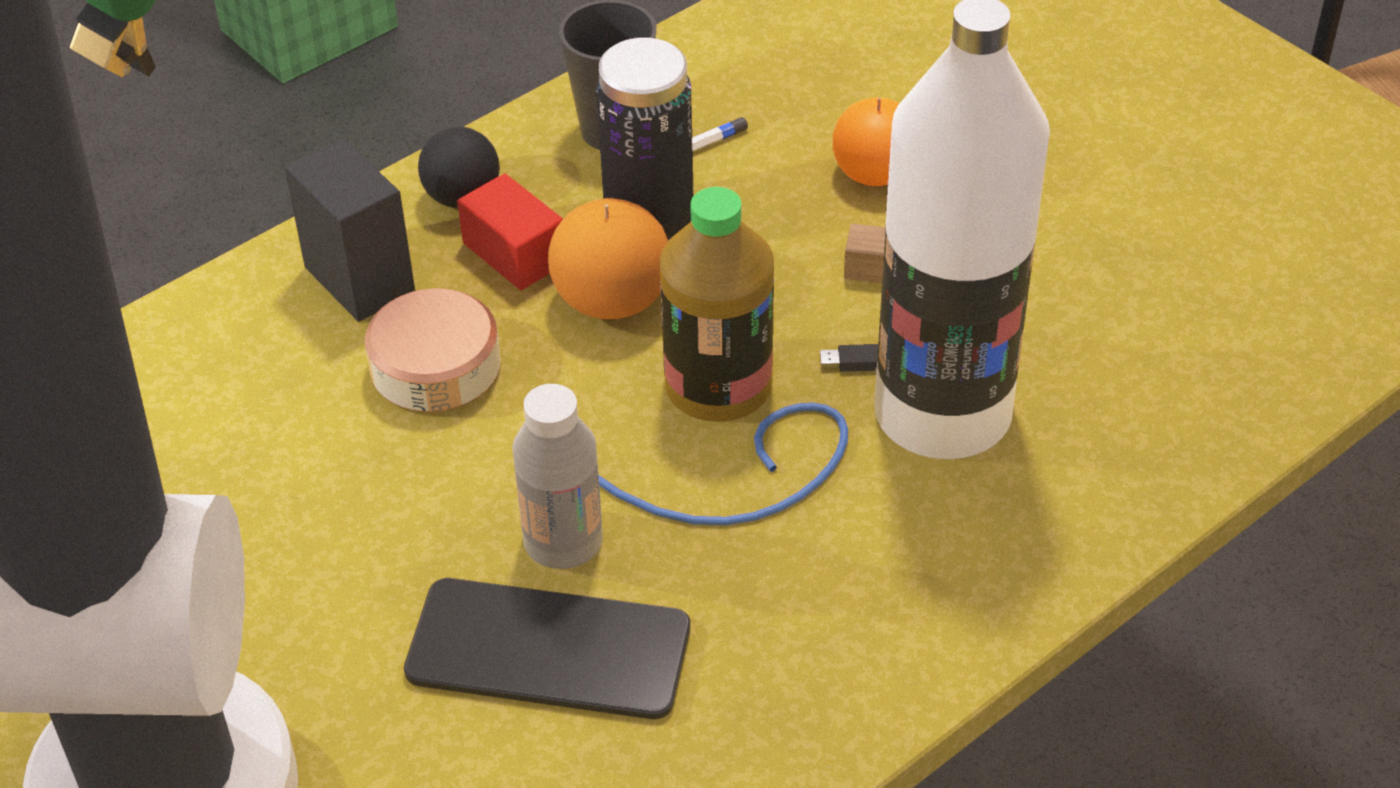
In the comparison between the block near (864, 253) and the phone near (549, 648), the closer to the camera is the phone.
In the comparison between the spot at pixel (416, 138) and the bottle near (717, 311), the closer to the camera is the bottle near (717, 311).
In the comparison between the spot at pixel (495, 343) and the spot at pixel (235, 569), the closer to the camera is the spot at pixel (235, 569).
In the comparison between the spot at pixel (463, 234) and the spot at pixel (160, 779), the closer to the camera is the spot at pixel (160, 779).
The estimated depth of the box near (350, 228) from the camera is 1.40 meters.
